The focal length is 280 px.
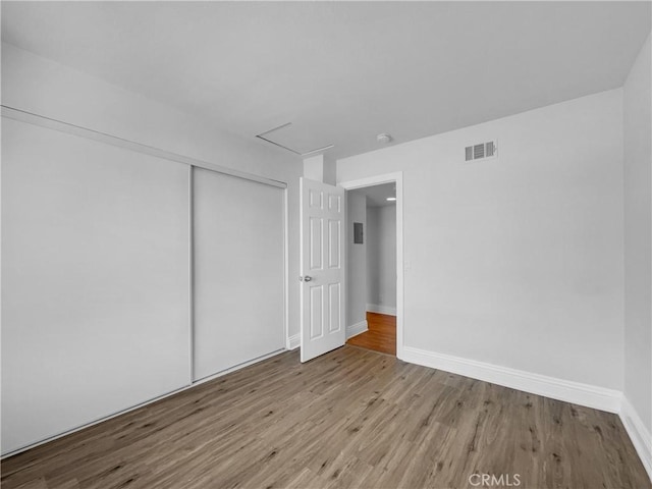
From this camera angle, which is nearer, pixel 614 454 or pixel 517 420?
pixel 614 454

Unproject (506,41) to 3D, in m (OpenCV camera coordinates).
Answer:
(1.10, -1.23, 1.72)

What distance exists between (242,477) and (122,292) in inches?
62.3

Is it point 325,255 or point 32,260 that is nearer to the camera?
point 32,260

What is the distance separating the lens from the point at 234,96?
7.67 ft

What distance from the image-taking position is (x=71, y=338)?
6.52ft

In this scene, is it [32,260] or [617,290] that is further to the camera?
[617,290]

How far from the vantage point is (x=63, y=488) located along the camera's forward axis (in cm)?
154

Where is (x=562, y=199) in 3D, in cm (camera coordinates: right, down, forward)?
(200, -38, 241)

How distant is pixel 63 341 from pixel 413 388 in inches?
109

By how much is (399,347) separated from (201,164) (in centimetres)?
291

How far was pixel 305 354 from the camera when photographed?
321cm

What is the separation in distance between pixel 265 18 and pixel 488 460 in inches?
113

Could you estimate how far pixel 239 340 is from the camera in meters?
3.11

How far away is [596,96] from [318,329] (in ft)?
11.0

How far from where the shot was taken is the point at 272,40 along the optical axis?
1723 millimetres

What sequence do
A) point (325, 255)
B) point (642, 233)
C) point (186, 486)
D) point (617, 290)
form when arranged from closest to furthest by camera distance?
point (186, 486)
point (642, 233)
point (617, 290)
point (325, 255)

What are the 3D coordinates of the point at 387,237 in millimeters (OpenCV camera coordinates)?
(1291, -139, 5965)

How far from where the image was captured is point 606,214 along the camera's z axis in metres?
2.25

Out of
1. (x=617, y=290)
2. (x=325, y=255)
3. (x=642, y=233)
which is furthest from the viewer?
(x=325, y=255)

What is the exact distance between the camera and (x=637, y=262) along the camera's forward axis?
1.91 m

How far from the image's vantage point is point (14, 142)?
1792 millimetres

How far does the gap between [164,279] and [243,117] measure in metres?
1.64
